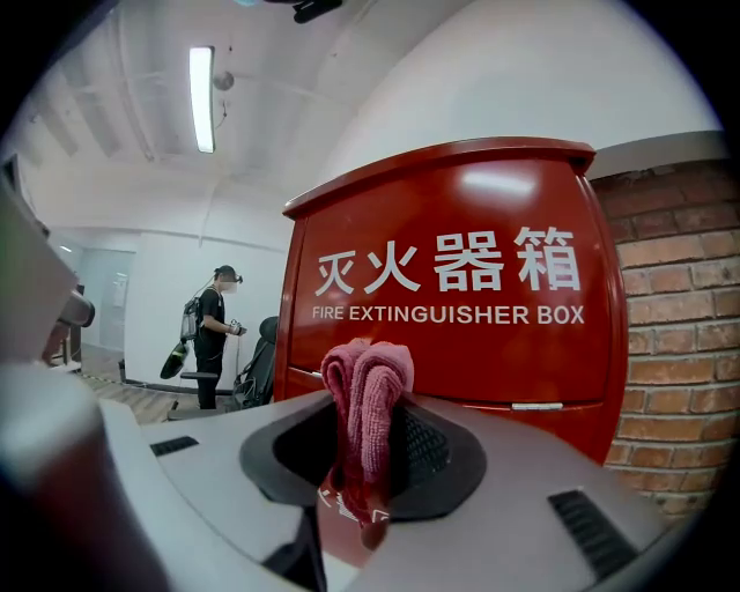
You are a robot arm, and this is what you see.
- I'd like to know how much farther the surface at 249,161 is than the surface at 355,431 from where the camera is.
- approximately 163.5cm
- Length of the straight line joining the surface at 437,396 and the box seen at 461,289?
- approximately 7.6cm
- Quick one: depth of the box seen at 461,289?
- approximately 11.1cm
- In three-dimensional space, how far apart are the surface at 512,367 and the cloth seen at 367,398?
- approximately 9.4cm
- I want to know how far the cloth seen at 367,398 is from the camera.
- approximately 7.8cm
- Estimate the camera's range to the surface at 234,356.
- approximately 195.5cm
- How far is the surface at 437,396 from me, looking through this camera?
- approximately 10.9cm
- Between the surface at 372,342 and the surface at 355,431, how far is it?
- approximately 7.0cm
